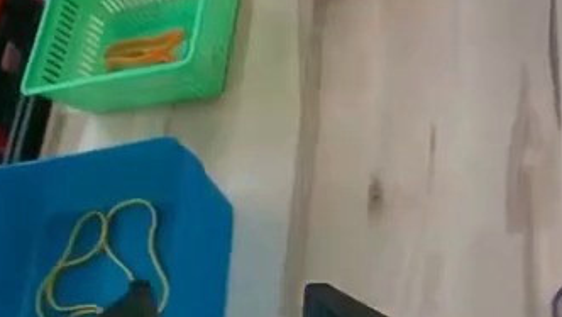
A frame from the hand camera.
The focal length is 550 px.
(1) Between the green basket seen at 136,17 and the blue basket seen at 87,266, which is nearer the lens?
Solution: The blue basket.
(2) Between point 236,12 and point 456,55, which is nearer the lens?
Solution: Point 456,55.
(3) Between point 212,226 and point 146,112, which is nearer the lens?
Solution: Point 212,226.
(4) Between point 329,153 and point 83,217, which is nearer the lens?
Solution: Point 329,153.
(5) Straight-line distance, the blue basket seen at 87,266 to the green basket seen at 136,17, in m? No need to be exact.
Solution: Approx. 0.20 m.
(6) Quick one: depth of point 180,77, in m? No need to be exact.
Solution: Approx. 0.34 m.
